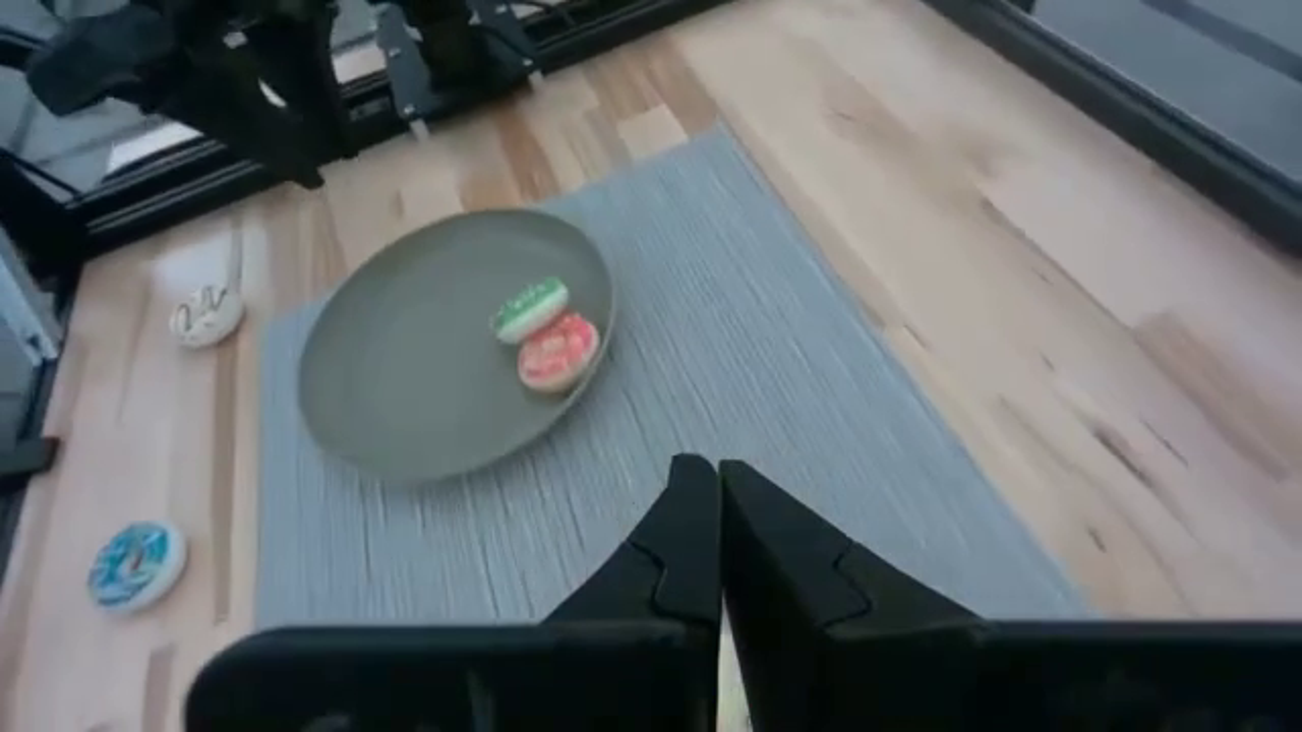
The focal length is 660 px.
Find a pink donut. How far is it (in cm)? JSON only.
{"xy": [558, 352], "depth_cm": 36.1}
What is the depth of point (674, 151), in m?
0.478
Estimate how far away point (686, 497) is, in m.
0.089
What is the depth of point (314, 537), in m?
0.354
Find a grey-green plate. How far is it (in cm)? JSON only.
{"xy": [418, 405], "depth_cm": 38.2}
